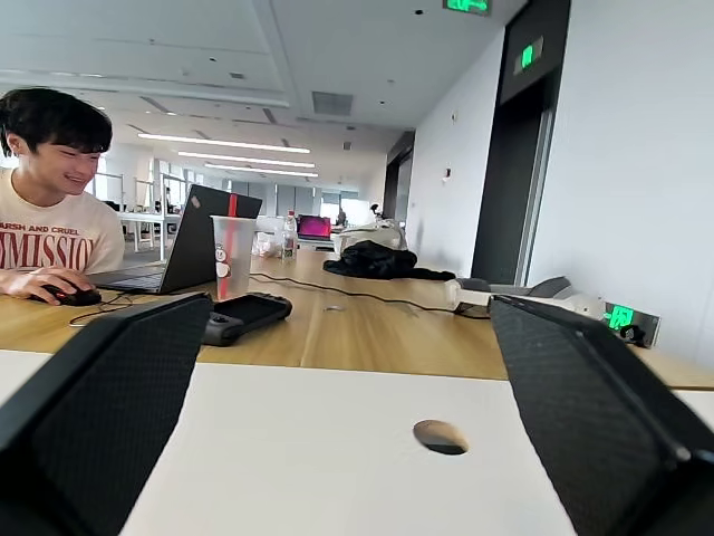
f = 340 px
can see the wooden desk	yes
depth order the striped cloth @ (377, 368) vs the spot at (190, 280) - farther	striped cloth not found
